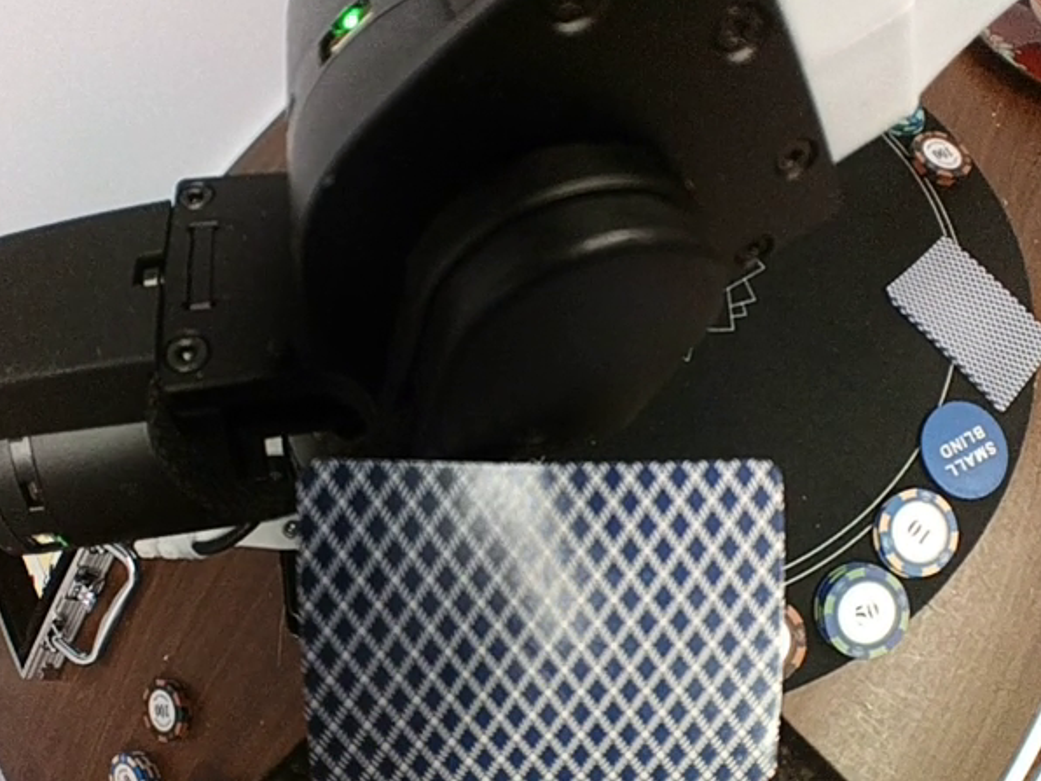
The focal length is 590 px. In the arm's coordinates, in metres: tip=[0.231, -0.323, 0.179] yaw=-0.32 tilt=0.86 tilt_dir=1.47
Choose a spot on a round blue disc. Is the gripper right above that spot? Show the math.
Round blue disc: at (963, 446)
Where the gripper would land: (552, 726)
Gap right in the picture: about 0.161 m
Gap up in the picture: about 0.092 m
Picture right, in the arm's axes = (cos(yaw), sin(yaw)) = (cos(-0.32), sin(-0.32)) = (0.949, -0.315)
Picture up, in the arm's axes = (-sin(yaw), cos(yaw)) = (0.315, 0.949)
Move = gap right * picture right + gap up * picture up = 0.161 * (0.949, -0.315) + 0.092 * (0.315, 0.949) = (0.182, 0.037) m
Target = tip + move = (0.231, -0.323) + (0.182, 0.037) = (0.413, -0.286) m
Distance to move = sqrt(0.182^2 + 0.037^2) = 0.186 m
Lined up (within 0.02 m)? 0.186 >= 0.02, so no
